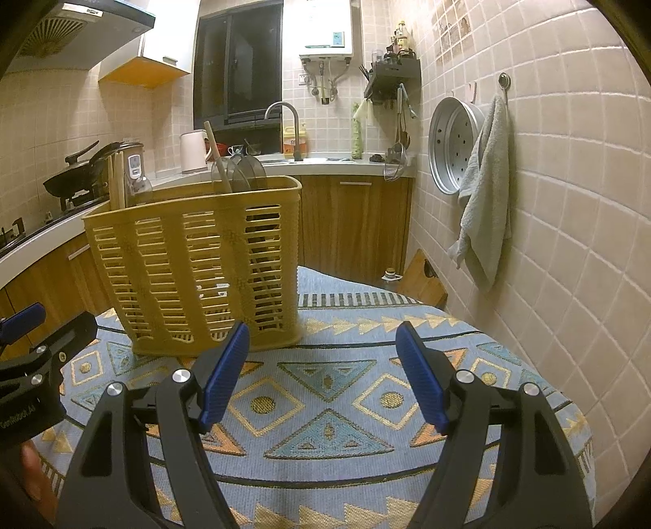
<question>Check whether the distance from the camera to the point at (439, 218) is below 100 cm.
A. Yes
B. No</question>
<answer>A</answer>
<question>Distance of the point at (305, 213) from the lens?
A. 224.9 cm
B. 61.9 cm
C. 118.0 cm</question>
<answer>C</answer>
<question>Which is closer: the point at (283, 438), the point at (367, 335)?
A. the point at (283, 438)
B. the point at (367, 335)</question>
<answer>A</answer>
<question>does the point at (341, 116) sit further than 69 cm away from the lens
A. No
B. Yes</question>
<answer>B</answer>
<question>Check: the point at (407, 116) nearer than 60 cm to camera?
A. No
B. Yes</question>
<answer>A</answer>
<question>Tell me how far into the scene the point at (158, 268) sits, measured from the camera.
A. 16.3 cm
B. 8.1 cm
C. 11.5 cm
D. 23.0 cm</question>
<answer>A</answer>
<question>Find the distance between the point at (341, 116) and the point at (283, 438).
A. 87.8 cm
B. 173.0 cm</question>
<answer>B</answer>
